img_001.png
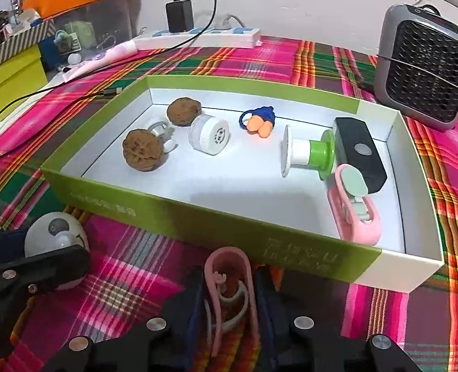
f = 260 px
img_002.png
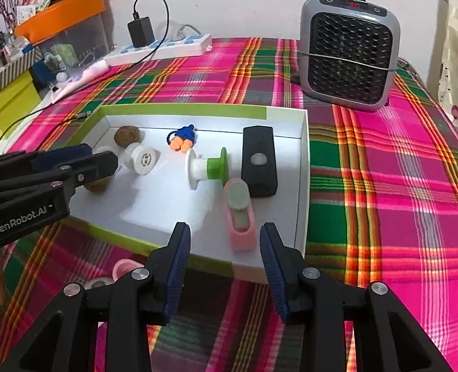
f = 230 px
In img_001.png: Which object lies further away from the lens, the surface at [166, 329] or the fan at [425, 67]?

The more distant is the fan at [425, 67].

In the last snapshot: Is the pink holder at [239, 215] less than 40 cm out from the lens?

Yes

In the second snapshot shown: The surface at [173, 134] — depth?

It's about 22.9 cm away.

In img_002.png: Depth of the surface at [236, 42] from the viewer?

43.2 cm or so.

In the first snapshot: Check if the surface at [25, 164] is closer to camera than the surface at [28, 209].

No

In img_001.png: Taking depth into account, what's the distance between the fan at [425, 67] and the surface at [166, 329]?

30.8 cm

